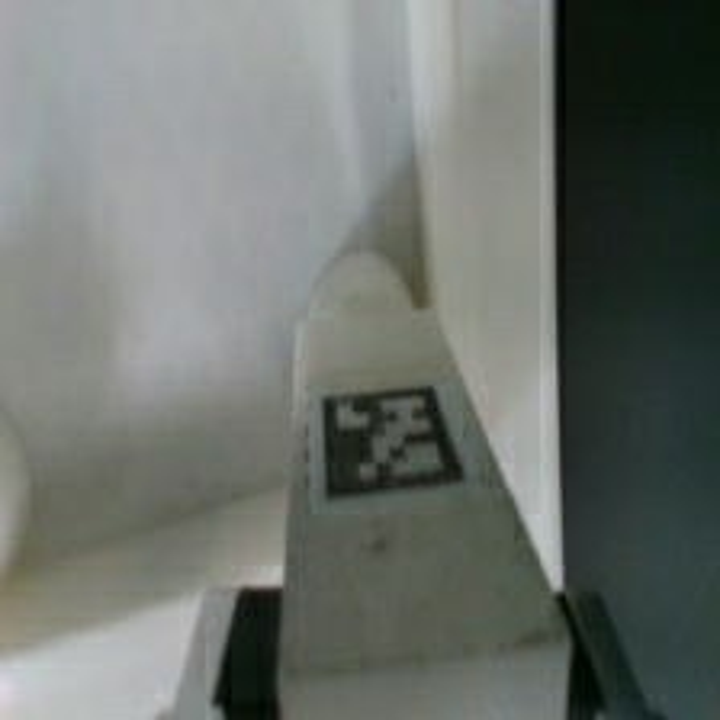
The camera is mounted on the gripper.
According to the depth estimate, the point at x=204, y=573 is 0.138 m from the camera.
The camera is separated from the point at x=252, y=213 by 0.137 m.
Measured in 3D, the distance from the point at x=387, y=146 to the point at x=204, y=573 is 0.081 m.
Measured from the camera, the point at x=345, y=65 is 0.131 m away.
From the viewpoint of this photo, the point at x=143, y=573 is 0.142 m away.
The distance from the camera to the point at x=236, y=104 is 0.132 m.
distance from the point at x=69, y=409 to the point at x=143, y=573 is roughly 0.035 m
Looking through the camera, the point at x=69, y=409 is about 0.146 m away.
